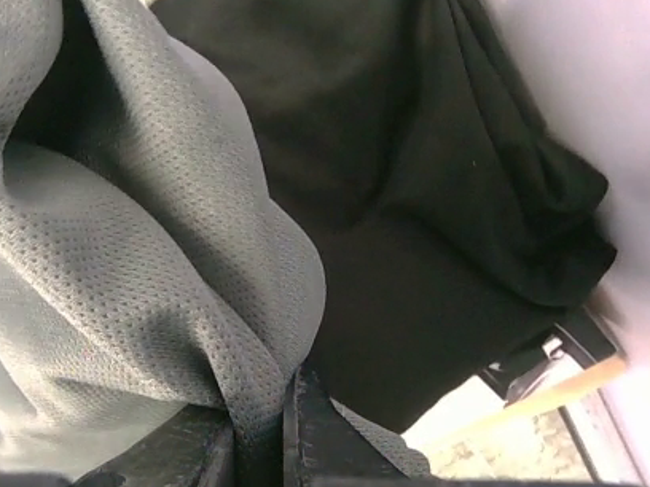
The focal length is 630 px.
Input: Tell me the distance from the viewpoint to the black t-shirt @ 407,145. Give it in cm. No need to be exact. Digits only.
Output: 27
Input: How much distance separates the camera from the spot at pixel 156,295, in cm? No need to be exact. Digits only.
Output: 10
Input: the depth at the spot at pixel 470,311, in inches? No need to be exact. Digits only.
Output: 11
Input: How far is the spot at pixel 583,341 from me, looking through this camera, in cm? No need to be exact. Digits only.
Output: 29
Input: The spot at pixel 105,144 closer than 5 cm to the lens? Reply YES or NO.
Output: NO
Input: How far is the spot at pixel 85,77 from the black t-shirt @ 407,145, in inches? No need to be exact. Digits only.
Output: 7
